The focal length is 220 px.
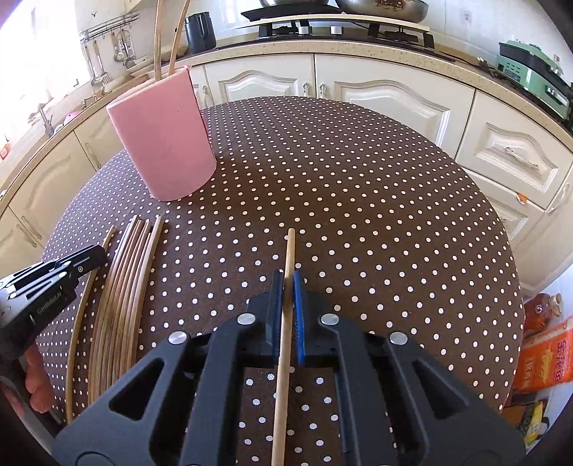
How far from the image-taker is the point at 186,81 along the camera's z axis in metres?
0.14

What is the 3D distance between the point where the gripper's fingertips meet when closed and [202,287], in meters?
0.06

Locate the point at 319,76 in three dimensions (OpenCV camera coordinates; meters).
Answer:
(0.081, -0.375, 0.484)

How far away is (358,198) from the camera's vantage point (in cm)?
17.4

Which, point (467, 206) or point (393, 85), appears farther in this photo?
point (393, 85)

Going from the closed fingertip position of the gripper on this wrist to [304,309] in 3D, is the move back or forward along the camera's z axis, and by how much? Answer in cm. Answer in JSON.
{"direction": "back", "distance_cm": 4.3}

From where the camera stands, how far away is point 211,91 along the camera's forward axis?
674 millimetres

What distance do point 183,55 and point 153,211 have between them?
147.4 cm

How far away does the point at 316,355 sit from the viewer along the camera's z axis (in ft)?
0.21

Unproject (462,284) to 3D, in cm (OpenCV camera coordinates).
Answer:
(12.1, 4.4, 11.3)

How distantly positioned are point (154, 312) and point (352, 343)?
13.2 cm

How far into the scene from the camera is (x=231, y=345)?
6.4 cm

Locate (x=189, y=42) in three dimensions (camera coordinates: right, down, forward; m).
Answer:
(-0.499, -0.901, 0.762)

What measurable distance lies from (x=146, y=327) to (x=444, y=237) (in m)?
0.23

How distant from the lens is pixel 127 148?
0.495 ft

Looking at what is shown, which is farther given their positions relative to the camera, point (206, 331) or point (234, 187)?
point (234, 187)

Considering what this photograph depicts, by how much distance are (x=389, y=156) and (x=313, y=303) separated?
18.5 cm

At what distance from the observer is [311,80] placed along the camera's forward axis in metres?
0.51

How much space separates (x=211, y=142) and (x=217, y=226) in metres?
0.15

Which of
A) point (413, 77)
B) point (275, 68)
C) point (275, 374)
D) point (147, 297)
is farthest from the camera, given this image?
point (275, 68)

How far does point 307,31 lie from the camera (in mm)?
471

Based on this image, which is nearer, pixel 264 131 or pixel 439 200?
pixel 439 200

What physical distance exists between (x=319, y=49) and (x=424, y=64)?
25.5 cm

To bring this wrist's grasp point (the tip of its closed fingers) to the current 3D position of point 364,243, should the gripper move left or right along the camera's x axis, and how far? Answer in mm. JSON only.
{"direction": "right", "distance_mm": 52}

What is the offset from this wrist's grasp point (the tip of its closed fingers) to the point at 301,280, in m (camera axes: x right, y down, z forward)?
(0.005, -0.006, -0.021)

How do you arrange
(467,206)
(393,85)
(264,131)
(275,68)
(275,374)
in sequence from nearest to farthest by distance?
(275,374) → (467,206) → (264,131) → (393,85) → (275,68)

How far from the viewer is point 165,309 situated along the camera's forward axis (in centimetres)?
12.7
